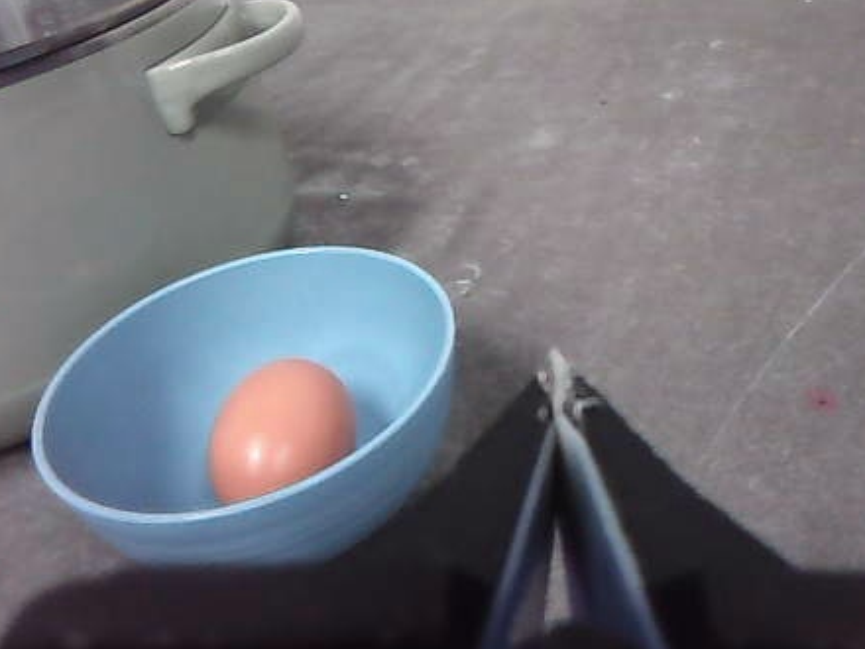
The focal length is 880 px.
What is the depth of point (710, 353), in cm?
32.8
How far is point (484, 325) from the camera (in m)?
0.358
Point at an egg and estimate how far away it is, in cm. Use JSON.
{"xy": [280, 429], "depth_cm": 26.5}
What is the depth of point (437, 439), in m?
0.259
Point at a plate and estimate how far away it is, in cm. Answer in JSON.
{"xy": [134, 437], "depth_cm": 27.8}
